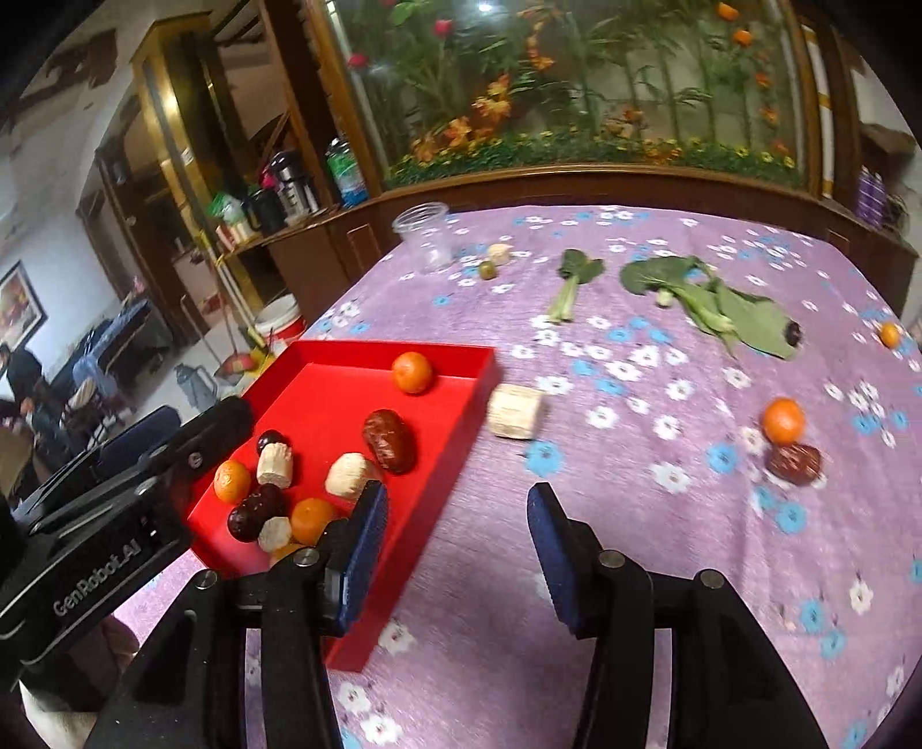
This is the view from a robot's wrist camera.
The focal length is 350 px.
If I exchange the positions of the small orange at (231, 477) and the dark wrinkled date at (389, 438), which way does the dark wrinkled date travel in this photo, left or right? left
If I'm facing the camera, should I look to my right or left of the small orange at (231, 477) to find the dark wrinkled date? left
